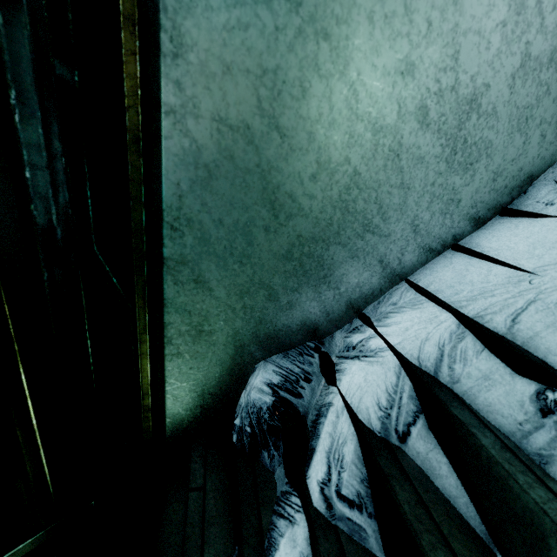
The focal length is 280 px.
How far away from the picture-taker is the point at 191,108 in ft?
2.33

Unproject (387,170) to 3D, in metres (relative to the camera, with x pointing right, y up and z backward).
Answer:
(0.34, 0.34, -0.88)

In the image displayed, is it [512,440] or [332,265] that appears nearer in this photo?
[512,440]

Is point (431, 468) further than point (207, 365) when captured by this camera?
No

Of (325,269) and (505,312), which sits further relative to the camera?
(325,269)

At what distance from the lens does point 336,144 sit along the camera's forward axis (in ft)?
2.67

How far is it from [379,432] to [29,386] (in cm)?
92

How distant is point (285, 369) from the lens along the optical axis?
3.40ft

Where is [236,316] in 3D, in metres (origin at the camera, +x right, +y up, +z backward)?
(-0.15, -0.13, -0.97)

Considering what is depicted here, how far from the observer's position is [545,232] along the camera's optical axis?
0.83 metres

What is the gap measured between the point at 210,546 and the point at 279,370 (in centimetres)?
54

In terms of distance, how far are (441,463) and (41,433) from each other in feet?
3.46

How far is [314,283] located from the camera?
986mm

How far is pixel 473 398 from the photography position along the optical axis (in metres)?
0.69

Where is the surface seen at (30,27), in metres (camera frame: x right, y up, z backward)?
(-0.46, 0.46, -0.51)

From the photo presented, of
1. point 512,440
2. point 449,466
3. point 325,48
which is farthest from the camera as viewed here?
point 325,48

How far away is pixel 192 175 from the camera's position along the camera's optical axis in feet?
2.53

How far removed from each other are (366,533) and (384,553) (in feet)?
0.15

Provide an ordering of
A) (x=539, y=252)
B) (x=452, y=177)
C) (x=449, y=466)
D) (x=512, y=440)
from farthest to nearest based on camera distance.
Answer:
(x=452, y=177)
(x=539, y=252)
(x=449, y=466)
(x=512, y=440)

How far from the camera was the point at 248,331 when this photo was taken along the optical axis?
1009mm

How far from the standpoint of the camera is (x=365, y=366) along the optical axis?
2.89ft

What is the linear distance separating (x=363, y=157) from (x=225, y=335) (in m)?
0.74

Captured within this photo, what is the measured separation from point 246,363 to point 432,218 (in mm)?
854
